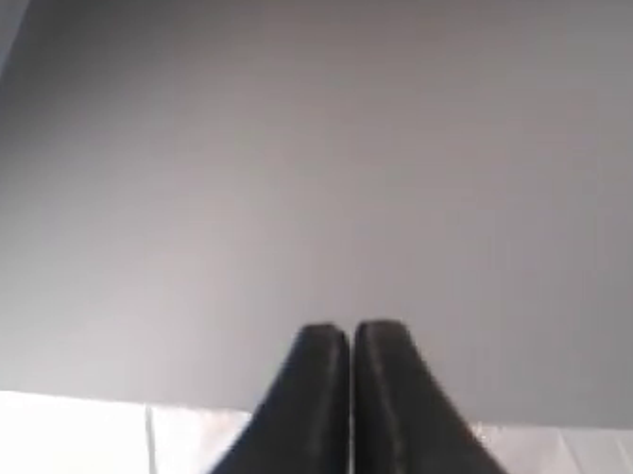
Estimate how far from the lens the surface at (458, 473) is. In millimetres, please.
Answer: 82 mm.
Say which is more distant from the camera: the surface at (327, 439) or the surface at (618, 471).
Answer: The surface at (618, 471).
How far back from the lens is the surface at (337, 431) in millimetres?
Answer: 93 mm.
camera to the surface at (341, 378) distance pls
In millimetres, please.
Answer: 102 mm.
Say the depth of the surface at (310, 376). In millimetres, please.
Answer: 102 mm.
